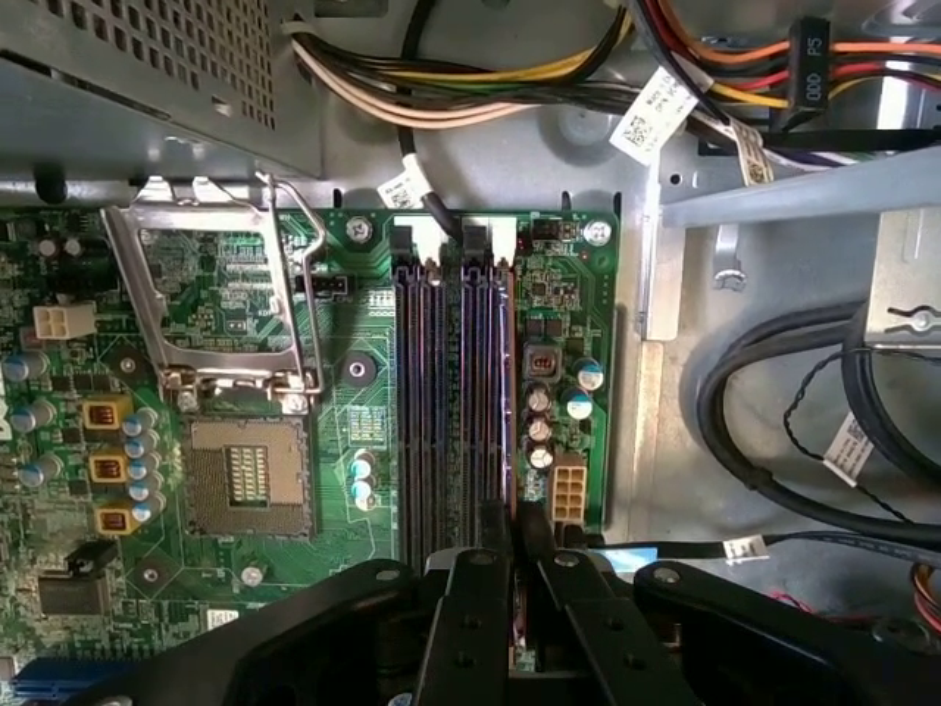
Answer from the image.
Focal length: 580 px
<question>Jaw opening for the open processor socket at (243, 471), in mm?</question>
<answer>Looks like 40mm.</answer>
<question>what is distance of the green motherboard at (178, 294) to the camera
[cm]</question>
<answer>I'd estimate 18.0cm.</answer>
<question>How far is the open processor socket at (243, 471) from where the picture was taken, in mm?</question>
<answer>Around 192mm.</answer>
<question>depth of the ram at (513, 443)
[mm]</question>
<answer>That's 174mm.</answer>
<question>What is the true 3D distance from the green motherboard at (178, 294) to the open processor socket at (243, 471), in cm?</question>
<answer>About 6.0cm apart.</answer>
